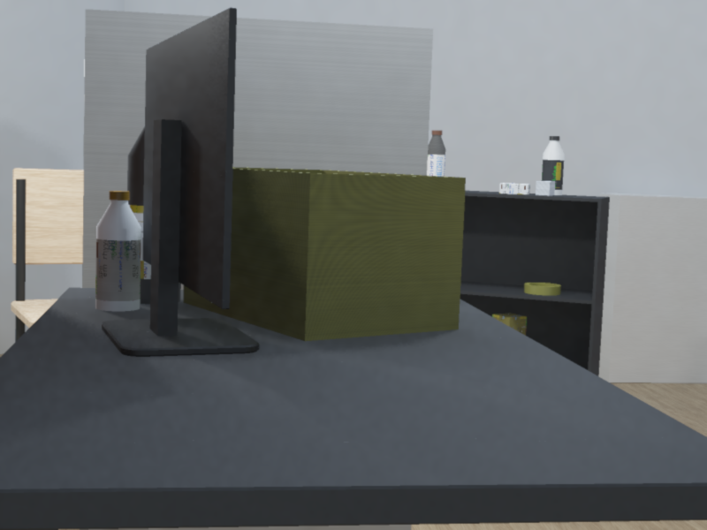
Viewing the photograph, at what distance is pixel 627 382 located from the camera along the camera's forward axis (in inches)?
176.70

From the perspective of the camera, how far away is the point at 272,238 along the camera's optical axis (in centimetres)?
143.6

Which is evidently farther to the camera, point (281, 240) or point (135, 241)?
point (135, 241)

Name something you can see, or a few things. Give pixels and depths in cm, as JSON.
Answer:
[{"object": "bottle", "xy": [117, 256], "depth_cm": 155.9}]

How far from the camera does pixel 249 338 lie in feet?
4.322

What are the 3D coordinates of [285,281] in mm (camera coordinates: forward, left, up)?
(1409, 91, -22)

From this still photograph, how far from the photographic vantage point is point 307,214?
135.7 centimetres

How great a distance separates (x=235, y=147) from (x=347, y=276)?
0.824 meters

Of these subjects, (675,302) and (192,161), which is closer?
(192,161)

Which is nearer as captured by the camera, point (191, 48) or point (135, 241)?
point (191, 48)

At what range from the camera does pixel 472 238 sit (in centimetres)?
315.0

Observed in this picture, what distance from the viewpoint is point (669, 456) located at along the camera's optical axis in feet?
2.897

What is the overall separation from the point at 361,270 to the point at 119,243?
390 millimetres

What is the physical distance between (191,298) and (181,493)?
925mm

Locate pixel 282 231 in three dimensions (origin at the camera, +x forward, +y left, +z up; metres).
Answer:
(1.413, 0.096, 0.045)

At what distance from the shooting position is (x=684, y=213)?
4442 mm

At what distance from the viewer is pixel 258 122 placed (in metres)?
2.147

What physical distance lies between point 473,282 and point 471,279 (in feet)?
0.046
